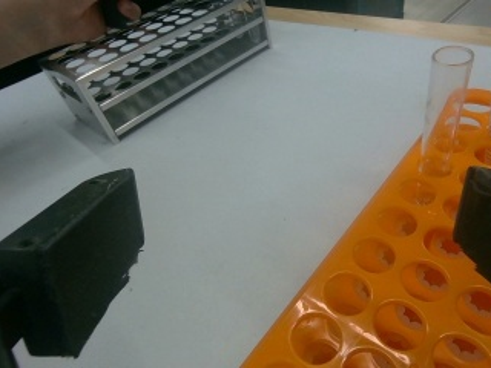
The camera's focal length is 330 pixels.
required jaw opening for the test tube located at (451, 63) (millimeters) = 14
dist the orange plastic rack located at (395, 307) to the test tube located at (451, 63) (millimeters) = 101
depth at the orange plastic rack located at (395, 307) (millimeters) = 132
